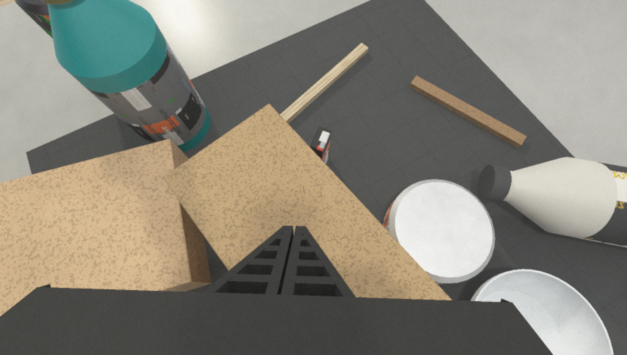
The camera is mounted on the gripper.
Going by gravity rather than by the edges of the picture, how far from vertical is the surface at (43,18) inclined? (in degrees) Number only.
1
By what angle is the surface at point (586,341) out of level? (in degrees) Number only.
64
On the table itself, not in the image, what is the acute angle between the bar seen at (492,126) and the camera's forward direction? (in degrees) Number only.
52
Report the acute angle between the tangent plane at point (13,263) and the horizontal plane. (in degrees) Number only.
0
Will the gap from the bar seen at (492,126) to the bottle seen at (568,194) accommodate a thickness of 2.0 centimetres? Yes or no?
Yes
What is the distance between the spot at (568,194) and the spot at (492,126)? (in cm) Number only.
10.3
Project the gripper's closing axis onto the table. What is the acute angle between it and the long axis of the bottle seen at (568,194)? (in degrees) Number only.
10
